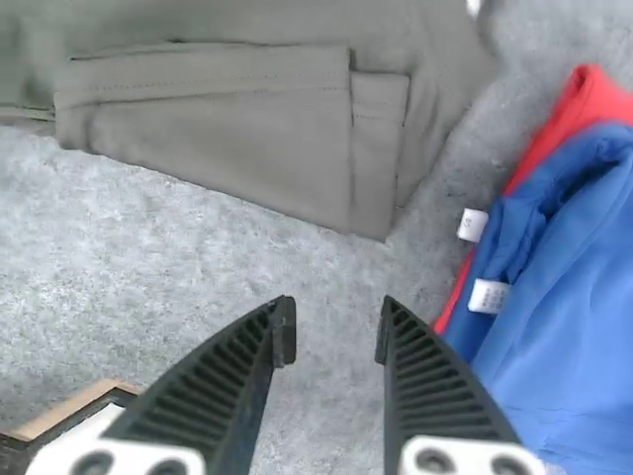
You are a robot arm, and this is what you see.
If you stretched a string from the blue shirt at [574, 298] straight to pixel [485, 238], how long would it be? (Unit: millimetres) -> Roughly 46 millimetres in a straight line.
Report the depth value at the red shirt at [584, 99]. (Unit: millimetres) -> The red shirt at [584, 99] sits about 191 millimetres away.
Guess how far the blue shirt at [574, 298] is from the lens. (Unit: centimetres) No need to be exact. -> Depth: 20 centimetres.
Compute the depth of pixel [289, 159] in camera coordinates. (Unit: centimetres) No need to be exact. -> Roughly 21 centimetres from the viewpoint.
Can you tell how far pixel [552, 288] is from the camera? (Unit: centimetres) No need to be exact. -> Roughly 19 centimetres.
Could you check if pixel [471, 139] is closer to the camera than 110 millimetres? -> No
